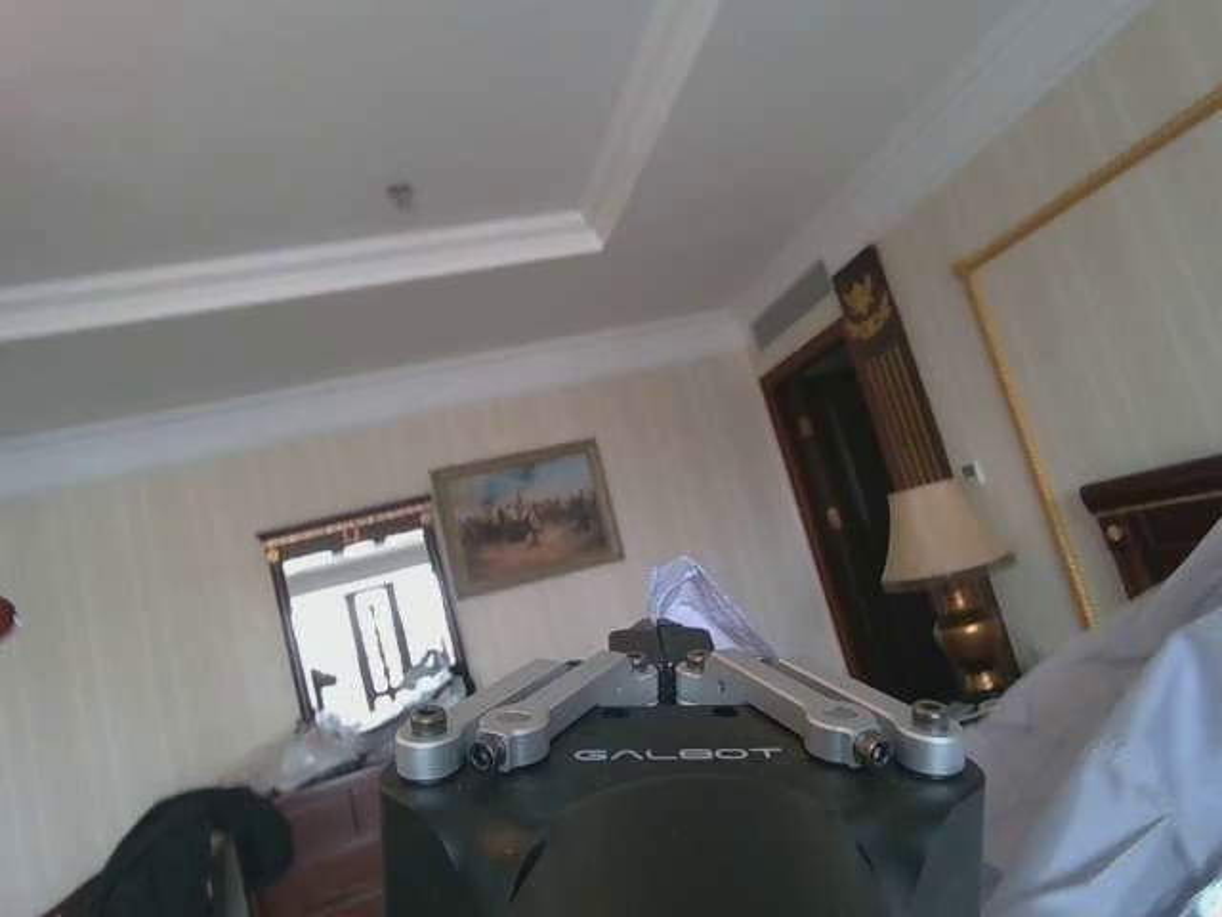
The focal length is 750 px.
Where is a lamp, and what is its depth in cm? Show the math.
Location: (944, 547)
Opposite edges: (892, 493), (1002, 647)
Size in pixels = sqrt((1002 - 892)^2 + (647 - 493)^2) = 189 px
Real size: about 61.7 cm
Depth = focal length * real size / size in pixels = 750 * 61.7 / 189 = 244.8 cm
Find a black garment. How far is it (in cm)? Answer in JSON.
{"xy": [174, 841], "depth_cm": 232.8}
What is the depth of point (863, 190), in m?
2.843
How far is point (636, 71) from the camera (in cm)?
206.0
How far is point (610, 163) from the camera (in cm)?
245.9
